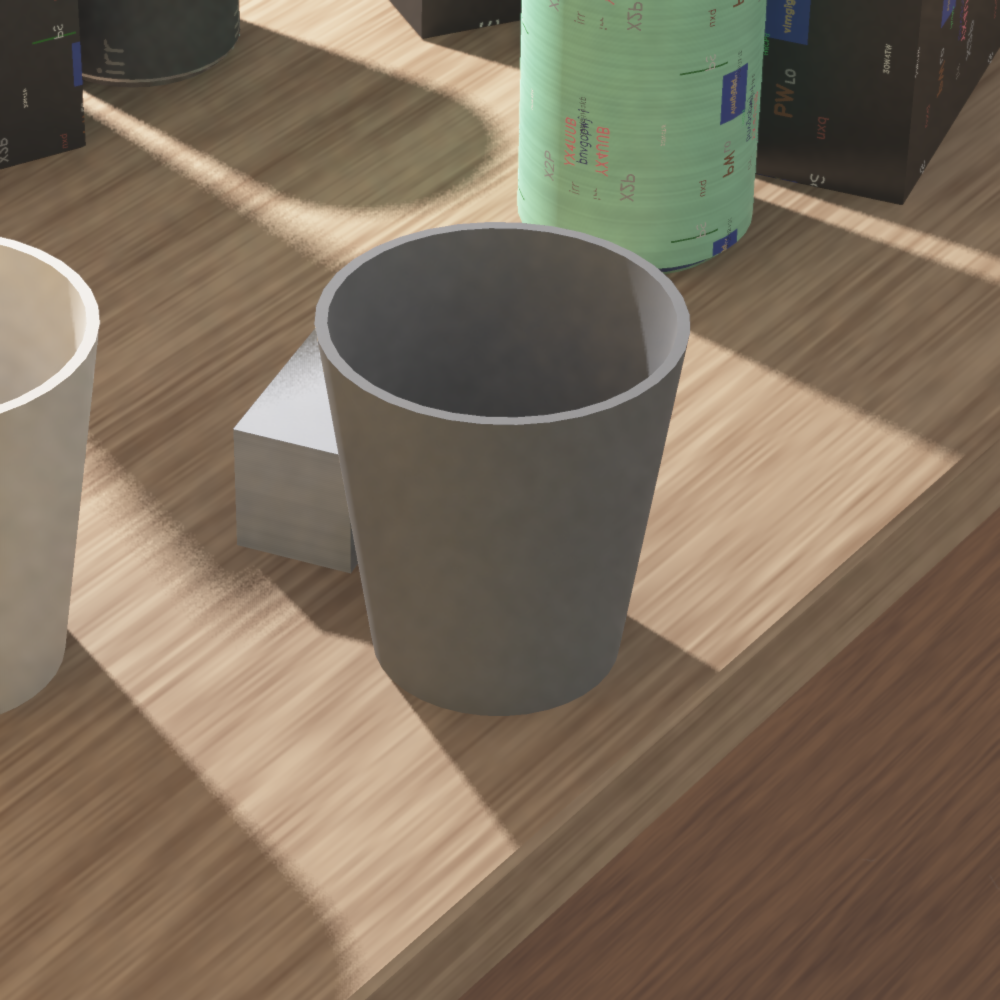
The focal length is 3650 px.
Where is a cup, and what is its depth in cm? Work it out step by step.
Location: (499, 502)
Edges: (484, 222), (571, 700)
Size in pixels = √((571 − 484)² + (700 − 222)²) = 486 px
Physical size ≈ 12.0 cm
Depth = focal length × physical size ÷ size in pixels = 3650 × 12.0 ÷ 486 = 90.1 cm
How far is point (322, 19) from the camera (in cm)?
119.5
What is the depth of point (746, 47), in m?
1.035
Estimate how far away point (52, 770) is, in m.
0.880
